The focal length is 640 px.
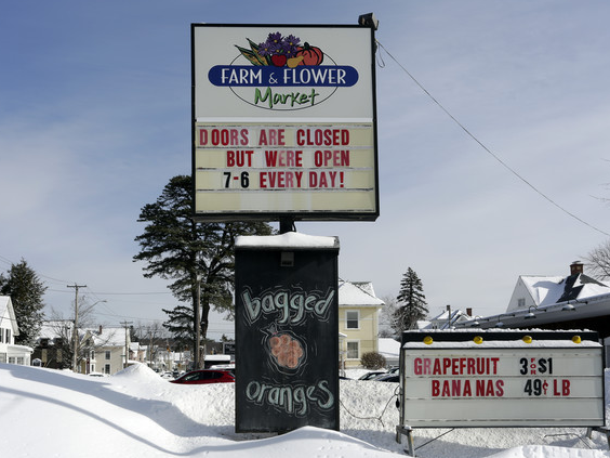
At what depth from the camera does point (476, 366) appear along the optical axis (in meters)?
11.9

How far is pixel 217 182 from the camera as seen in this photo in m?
12.8

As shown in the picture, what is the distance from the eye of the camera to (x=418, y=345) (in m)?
11.8

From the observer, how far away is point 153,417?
41.8 feet

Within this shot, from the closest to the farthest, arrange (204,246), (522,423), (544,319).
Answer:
1. (522,423)
2. (544,319)
3. (204,246)

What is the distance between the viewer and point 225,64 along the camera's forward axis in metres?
13.2

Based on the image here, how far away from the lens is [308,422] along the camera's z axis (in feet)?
39.9

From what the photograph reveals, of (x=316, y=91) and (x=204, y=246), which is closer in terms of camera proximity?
(x=316, y=91)

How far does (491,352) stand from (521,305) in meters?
51.0

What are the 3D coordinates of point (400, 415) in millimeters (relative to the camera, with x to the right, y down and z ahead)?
(1742, 3389, 11652)

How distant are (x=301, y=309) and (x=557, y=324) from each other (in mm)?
23702

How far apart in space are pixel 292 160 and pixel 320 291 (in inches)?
107

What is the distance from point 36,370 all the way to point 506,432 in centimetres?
1015

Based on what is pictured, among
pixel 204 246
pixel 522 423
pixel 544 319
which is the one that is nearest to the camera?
pixel 522 423

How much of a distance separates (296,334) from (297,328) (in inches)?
4.1

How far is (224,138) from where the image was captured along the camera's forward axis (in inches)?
509

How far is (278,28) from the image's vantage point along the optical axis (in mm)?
13450

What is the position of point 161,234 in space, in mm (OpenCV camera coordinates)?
(-9484, 356, 41911)

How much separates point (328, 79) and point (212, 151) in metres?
2.85

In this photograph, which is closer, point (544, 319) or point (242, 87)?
point (242, 87)

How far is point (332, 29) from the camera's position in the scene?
13.5 m

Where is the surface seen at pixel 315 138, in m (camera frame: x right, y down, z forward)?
(0.21, -1.86, 13.02)

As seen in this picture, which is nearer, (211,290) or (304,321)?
(304,321)
